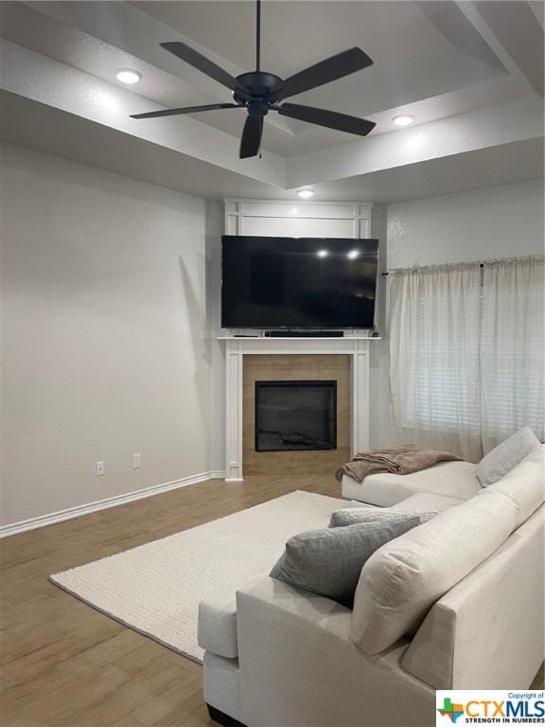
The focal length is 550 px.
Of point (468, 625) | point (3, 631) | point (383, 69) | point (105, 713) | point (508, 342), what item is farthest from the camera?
point (508, 342)

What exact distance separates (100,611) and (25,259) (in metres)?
2.48

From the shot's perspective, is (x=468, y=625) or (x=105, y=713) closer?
(x=468, y=625)

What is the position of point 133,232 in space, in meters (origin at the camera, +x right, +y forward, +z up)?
(-1.18, 4.72, 1.12)

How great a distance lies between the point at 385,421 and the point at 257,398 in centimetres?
133

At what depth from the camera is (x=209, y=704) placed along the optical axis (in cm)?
203

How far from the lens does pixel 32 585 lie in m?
3.11

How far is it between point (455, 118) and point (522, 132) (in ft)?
1.67

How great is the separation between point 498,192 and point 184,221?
282 centimetres

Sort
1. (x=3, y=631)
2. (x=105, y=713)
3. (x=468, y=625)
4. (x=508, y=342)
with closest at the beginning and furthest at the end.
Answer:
(x=468, y=625)
(x=105, y=713)
(x=3, y=631)
(x=508, y=342)

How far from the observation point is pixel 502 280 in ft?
15.6

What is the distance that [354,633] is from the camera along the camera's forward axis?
1.55 metres

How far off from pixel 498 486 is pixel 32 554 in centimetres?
288

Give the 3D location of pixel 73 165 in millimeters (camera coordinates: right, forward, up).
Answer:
(-1522, 4234, 1515)

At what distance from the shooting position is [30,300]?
4.01 meters

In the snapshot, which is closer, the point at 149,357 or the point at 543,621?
the point at 543,621

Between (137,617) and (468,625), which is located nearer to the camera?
(468,625)

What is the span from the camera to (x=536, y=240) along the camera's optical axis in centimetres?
465

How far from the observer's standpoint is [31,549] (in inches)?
143

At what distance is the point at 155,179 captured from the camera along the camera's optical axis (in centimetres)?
471

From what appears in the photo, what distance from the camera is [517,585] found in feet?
6.10

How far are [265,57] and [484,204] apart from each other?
94.4 inches

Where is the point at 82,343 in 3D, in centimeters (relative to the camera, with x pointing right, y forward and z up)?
(-149, 436, 16)
